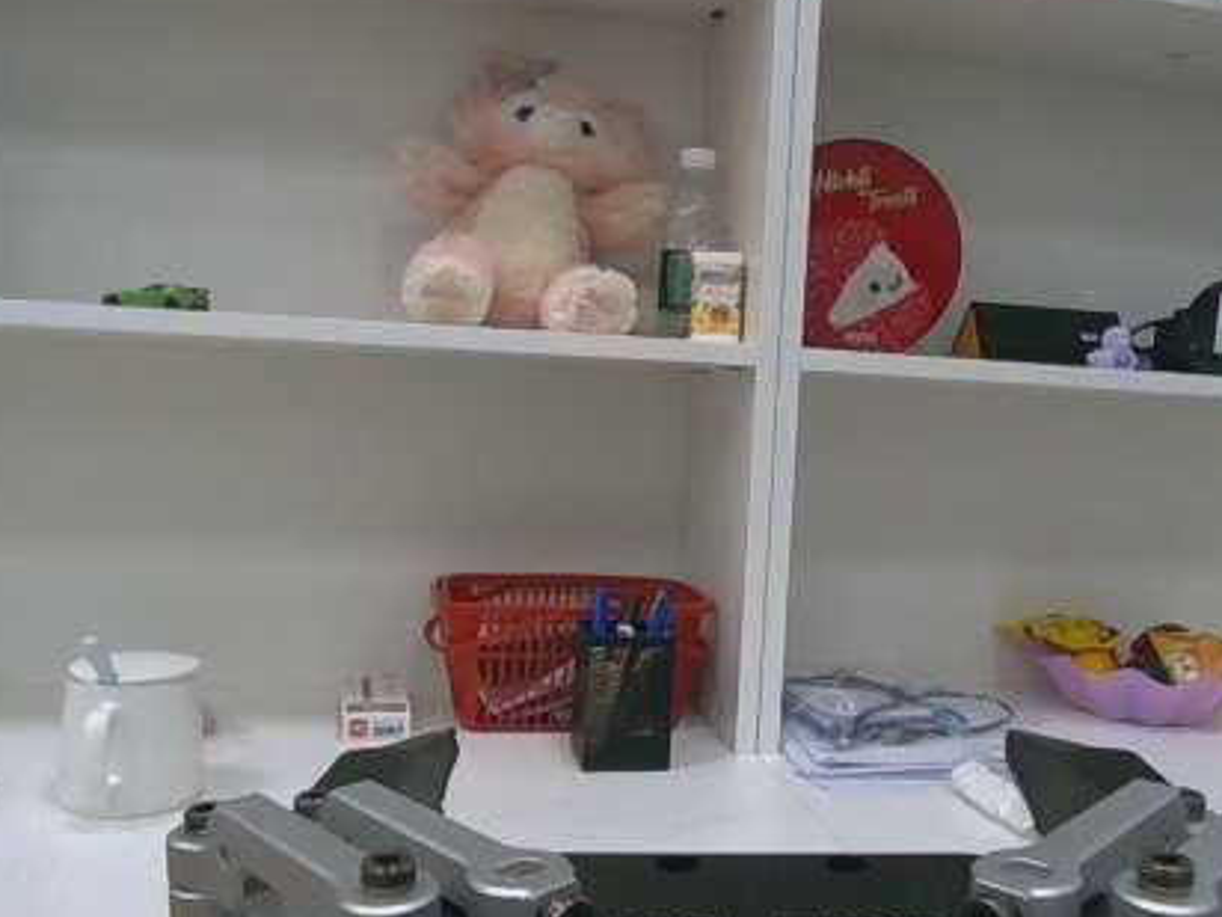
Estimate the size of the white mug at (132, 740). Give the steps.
True size ≈ 11.3 cm
Edge pixels: (125, 820), (140, 651)
Apparent size = √((140 − 125)² + (820 − 651)²) = 170 px
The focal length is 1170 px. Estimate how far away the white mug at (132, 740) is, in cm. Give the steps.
Distance = focal length × true size / apparent size = 1170 × 11.3 / 170 = 77.8 cm
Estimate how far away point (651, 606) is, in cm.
98.1
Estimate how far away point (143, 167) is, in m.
1.068
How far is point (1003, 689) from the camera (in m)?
1.288
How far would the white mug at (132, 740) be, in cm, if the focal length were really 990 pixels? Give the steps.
Distance = focal length × true size / apparent size = 990 × 11.3 / 170 = 65.8 cm
